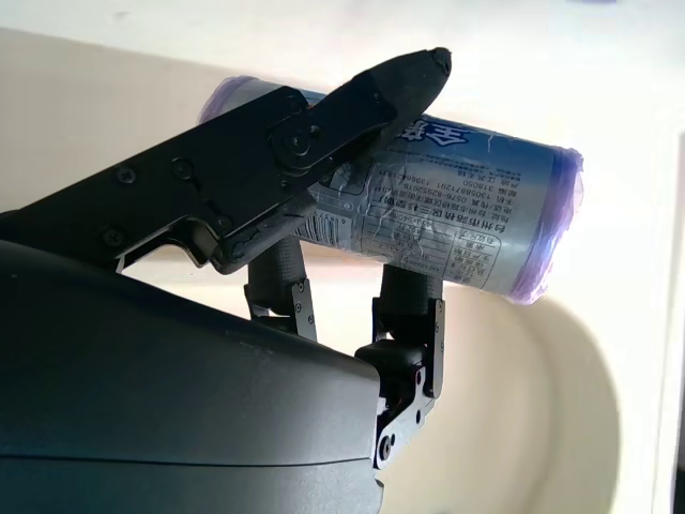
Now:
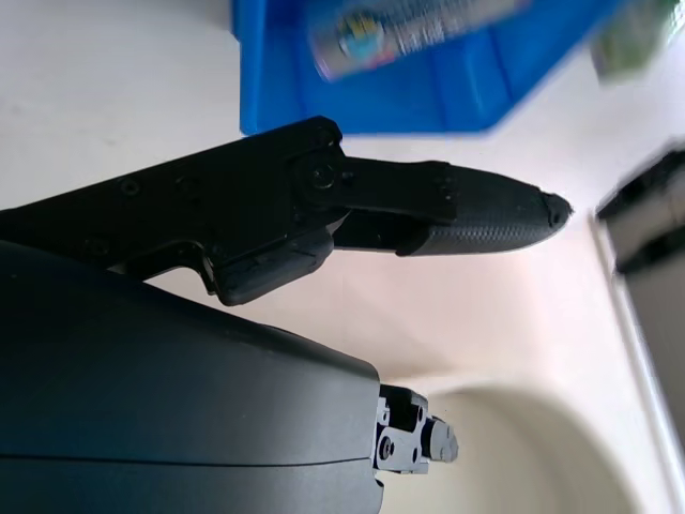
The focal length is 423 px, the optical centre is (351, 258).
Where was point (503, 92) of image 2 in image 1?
out of view
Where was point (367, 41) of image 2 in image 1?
out of view
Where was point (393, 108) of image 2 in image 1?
out of view
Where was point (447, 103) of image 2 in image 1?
out of view
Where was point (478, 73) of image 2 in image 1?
out of view
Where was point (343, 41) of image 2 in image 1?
out of view
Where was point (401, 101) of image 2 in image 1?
out of view
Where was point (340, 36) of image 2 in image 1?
out of view
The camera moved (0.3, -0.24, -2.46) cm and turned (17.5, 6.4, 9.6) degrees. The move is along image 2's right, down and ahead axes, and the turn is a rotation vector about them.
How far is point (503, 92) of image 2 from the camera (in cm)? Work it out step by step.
In image 1: out of view, so can't triangulate
Depth by eye: about 23.6 cm
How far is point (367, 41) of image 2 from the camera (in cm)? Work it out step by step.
In image 1: out of view, so can't triangulate
Depth by eye: about 19.5 cm
